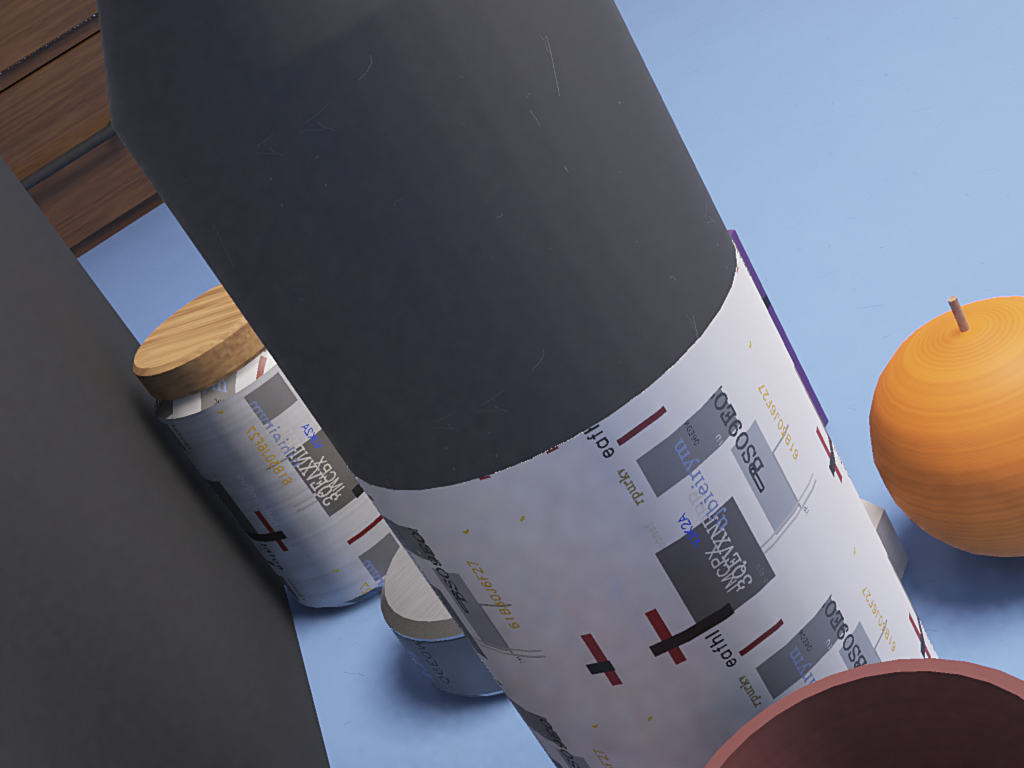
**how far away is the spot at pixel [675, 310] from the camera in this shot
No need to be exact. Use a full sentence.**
The range from the camera to the spot at pixel [675, 310] is 23 cm.

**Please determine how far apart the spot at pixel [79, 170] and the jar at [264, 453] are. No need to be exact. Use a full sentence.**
Going straight from the spot at pixel [79, 170] to the jar at [264, 453] covers 91 cm.

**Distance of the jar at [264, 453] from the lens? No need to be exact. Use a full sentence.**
Along the camera's viewing axis, the jar at [264, 453] is 50 cm out.

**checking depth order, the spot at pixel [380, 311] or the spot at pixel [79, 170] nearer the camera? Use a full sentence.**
Between the spot at pixel [380, 311] and the spot at pixel [79, 170], the one that comes first in depth is the spot at pixel [380, 311].

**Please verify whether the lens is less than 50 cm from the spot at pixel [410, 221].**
yes

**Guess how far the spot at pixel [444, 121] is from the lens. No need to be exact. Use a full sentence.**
The range from the camera to the spot at pixel [444, 121] is 21 cm.

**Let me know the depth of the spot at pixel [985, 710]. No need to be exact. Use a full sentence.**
The depth of the spot at pixel [985, 710] is 23 cm.

